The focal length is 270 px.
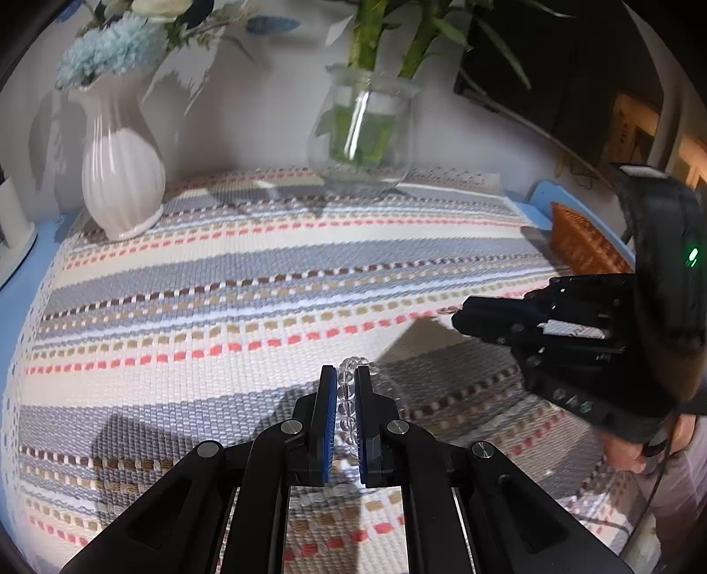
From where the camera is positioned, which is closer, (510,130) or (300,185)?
(300,185)

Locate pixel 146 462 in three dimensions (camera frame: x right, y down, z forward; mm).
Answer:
(-111, 88, 99)

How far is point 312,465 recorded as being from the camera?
6.3 centimetres

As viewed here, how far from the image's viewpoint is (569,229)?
0.283m

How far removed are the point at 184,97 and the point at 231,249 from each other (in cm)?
23.3

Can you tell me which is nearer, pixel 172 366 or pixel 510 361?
pixel 172 366

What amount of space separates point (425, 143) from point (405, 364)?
1.233 ft

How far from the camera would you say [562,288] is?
0.469ft

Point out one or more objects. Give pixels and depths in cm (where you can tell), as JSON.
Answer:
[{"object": "striped woven cloth", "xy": [221, 274], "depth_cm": 19.7}, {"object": "clear bead bracelet", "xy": [347, 397]}, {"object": "white vase", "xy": [121, 177]}, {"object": "wicker basket", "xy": [579, 243], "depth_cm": 27.4}]

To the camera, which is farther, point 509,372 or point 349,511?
point 509,372

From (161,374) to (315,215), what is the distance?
0.208 m

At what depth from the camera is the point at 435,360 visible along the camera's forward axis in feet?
0.588

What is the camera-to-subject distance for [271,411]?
13.8 centimetres

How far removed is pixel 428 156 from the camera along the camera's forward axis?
401 millimetres

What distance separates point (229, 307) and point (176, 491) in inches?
5.84

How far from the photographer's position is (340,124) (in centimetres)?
25.5

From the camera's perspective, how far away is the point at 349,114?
241mm

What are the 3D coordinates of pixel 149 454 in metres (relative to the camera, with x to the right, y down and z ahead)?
(-0.109, 0.084, 0.102)
